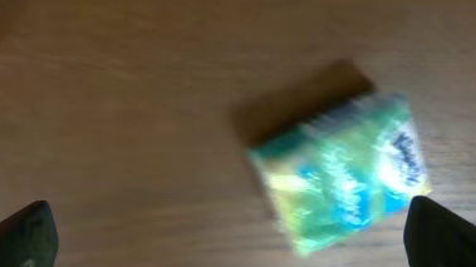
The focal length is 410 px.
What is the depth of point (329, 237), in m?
0.191
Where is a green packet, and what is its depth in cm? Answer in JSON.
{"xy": [342, 172], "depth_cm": 18.4}
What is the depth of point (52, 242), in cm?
9.4
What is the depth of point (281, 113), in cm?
20.1
